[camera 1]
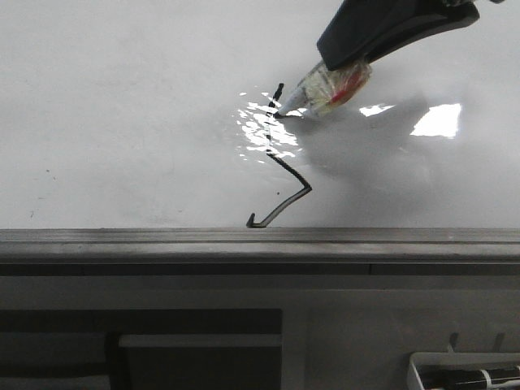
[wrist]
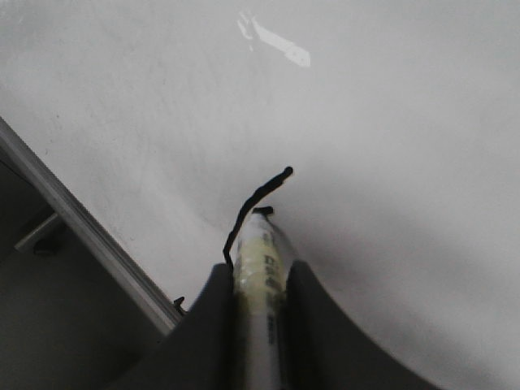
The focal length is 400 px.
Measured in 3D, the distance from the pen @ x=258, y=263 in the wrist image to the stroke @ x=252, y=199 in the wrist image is 8.5 cm.
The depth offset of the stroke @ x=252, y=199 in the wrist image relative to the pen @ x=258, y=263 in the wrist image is 8.4 cm.
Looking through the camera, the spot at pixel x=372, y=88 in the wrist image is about 15.1 cm away.
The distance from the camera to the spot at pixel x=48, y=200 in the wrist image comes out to 28.6 cm.
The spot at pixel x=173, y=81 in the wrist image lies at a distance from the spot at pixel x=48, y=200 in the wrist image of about 14.8 cm.
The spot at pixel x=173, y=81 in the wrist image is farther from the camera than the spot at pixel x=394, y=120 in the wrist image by 5.8 cm.
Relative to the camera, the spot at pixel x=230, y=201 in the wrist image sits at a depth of 19.8 cm.
